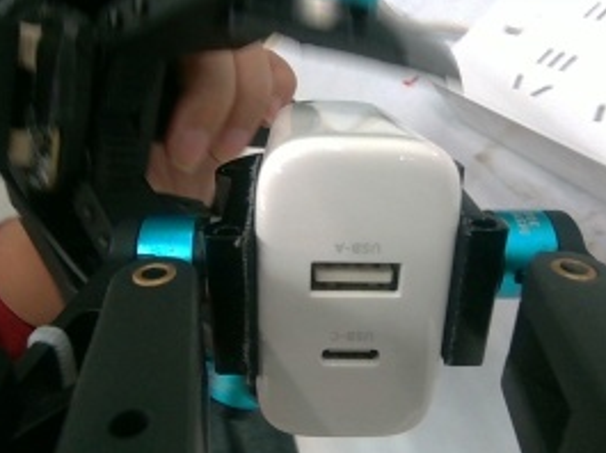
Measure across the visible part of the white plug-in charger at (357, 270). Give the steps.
Real size ≈ 3.3 cm
Edges: (257, 265), (449, 276)
Apparent size = √((449 - 257)² + (276 - 265)²) = 192 px
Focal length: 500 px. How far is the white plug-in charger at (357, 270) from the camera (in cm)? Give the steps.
Depth = focal length · real size / apparent size = 500 · 3.3 / 192 = 8.6 cm
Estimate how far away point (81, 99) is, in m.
0.132
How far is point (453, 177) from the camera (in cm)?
8.2
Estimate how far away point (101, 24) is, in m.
0.127
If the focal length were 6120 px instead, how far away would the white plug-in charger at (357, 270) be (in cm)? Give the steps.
Depth = focal length · real size / apparent size = 6120 · 3.3 / 192 = 105.2 cm
